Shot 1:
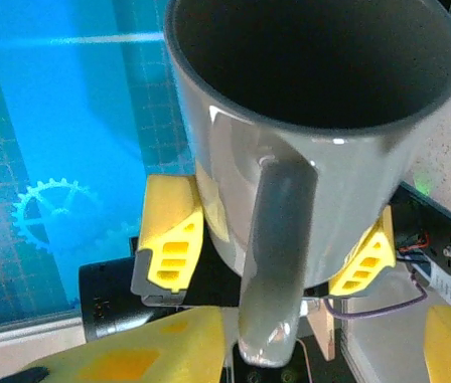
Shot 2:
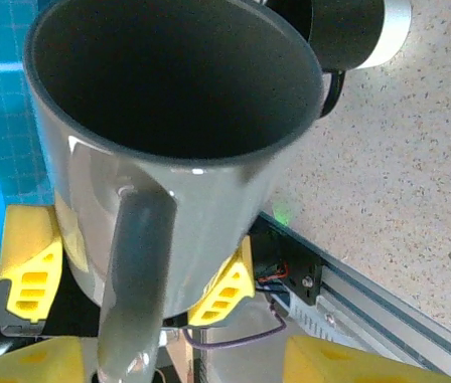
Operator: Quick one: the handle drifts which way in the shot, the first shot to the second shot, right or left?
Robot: left
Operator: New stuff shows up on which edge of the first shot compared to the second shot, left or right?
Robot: left
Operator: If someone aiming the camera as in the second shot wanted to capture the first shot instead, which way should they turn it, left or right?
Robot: left
